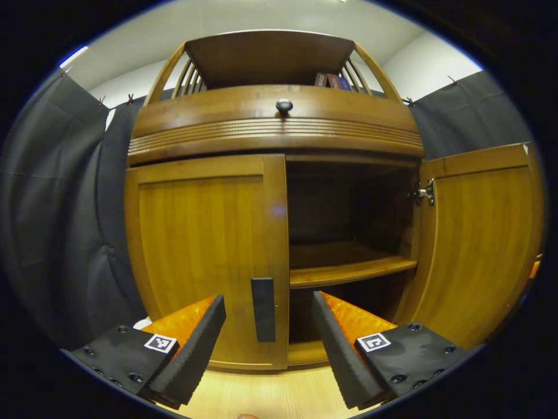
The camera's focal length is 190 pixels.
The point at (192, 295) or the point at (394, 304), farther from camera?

The point at (394, 304).

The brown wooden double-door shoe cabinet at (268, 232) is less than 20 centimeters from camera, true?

No.

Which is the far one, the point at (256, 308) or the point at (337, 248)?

The point at (337, 248).

